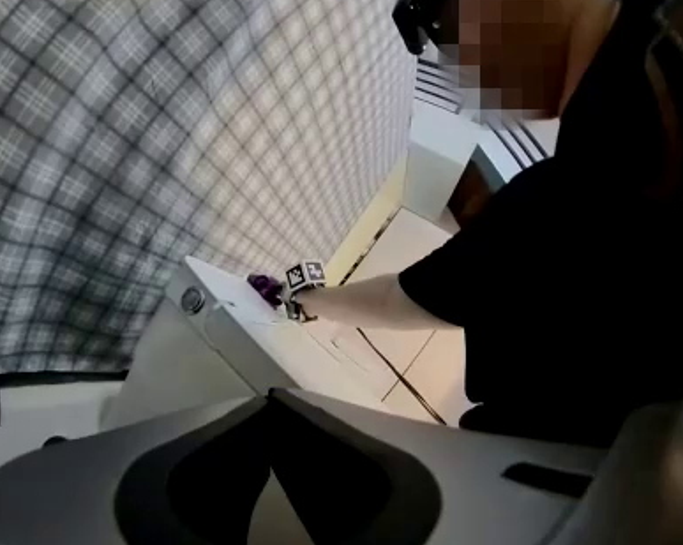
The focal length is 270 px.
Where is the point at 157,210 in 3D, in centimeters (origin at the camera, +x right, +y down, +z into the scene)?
(-37.1, -13.1, 45.1)

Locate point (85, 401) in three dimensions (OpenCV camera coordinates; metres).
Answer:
(-0.630, 0.351, 0.441)

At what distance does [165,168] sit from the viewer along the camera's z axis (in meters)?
0.417

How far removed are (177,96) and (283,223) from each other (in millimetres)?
612

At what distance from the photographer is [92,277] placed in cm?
38.9

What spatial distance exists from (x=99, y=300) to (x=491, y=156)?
3.617m

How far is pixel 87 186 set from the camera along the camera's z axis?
30.3cm

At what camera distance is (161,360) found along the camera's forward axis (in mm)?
398

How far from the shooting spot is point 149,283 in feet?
1.722

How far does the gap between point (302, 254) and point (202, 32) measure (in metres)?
1.022

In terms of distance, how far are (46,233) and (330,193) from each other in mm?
1038

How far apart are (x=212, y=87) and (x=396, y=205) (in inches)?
87.60

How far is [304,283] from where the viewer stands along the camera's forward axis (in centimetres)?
64.2

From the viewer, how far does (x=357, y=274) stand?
8.107 ft

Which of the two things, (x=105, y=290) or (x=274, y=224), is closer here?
(x=105, y=290)

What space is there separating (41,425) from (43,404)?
0.056 meters

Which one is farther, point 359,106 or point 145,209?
point 359,106

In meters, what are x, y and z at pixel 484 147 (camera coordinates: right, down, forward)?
(1.710, -1.404, 2.914)

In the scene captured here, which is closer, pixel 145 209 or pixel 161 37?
pixel 161 37

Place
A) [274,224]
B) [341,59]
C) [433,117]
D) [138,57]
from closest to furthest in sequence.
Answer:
[138,57] → [341,59] → [274,224] → [433,117]

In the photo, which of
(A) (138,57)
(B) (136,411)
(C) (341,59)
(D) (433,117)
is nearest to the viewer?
(A) (138,57)

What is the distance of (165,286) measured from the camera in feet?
1.886

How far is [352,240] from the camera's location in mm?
1907
